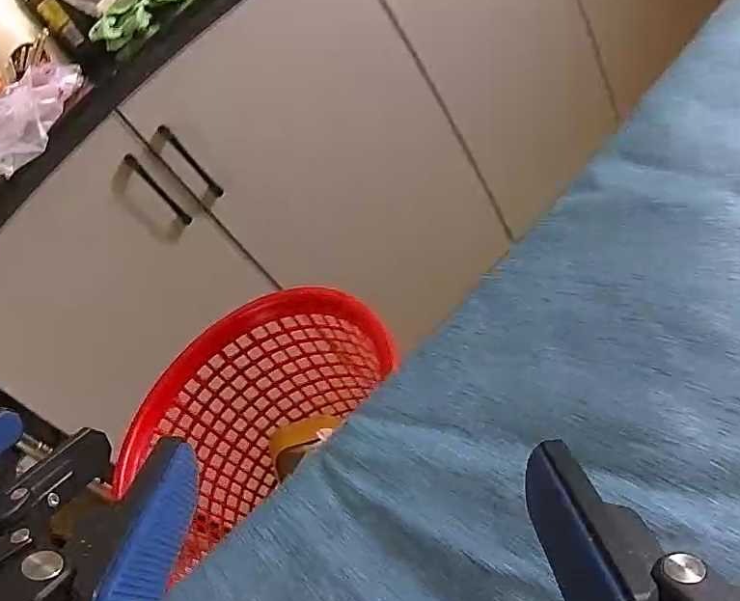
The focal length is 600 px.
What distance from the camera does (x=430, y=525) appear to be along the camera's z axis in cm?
16.1

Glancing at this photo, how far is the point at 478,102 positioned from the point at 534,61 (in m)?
0.15

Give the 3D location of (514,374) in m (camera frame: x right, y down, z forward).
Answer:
(0.044, 0.023, 0.178)

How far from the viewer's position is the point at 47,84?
603 millimetres

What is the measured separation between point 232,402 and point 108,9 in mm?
677

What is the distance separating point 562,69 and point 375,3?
1.418ft

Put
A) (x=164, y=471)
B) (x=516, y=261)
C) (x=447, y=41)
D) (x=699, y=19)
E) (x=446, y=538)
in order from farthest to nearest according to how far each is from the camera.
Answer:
1. (x=699, y=19)
2. (x=447, y=41)
3. (x=516, y=261)
4. (x=446, y=538)
5. (x=164, y=471)

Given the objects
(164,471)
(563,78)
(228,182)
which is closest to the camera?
(164,471)

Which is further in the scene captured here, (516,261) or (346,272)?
(346,272)

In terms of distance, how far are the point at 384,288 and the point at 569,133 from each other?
495 mm

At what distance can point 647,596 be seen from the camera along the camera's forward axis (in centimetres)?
7.0

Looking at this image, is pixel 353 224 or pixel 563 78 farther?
pixel 563 78

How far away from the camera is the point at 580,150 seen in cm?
113.1

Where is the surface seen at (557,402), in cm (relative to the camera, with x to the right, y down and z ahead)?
(5.4, 3.0, 16.5)

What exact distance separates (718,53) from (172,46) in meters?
0.63

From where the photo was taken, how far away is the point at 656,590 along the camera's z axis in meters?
0.07

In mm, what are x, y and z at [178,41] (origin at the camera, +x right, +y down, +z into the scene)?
(-237, -320, 658)

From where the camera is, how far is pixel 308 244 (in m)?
0.89

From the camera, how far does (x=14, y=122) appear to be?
22.76 inches

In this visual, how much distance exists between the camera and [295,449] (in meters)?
0.40

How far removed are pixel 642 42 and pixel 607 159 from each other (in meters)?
1.15

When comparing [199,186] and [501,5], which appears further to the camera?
[501,5]

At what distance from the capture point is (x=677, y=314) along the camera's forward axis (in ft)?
0.53
